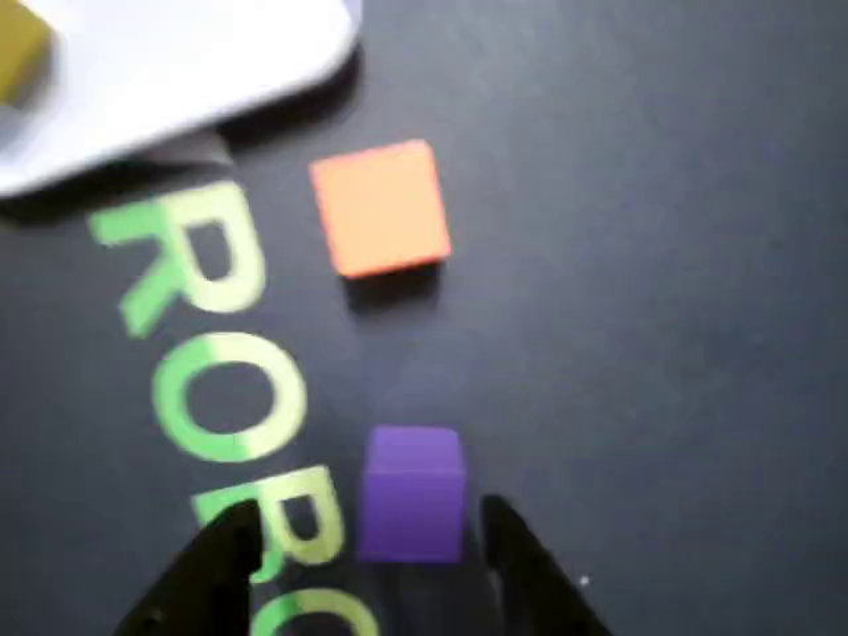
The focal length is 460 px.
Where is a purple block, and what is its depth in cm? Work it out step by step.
Location: (414, 482)
Edges: (410, 562), (416, 427)
Size in pixels = sqrt((416 - 410)^2 + (562 - 427)^2) = 135 px
True size ≈ 3.4 cm
Depth = focal length * true size / size in pixels = 460 * 3.4 / 135 = 11.6 cm
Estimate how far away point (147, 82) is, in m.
0.11
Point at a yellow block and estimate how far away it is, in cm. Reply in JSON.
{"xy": [24, 33], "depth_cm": 10.1}
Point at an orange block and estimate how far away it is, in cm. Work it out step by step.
Location: (380, 204)
Edges: (369, 150), (394, 270)
Size in pixels = sqrt((394 - 369)^2 + (270 - 150)^2) = 123 px
True size ≈ 2.6 cm
Depth = focal length * true size / size in pixels = 460 * 2.6 / 123 = 9.7 cm
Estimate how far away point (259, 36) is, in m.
0.11
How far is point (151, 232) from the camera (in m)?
0.12
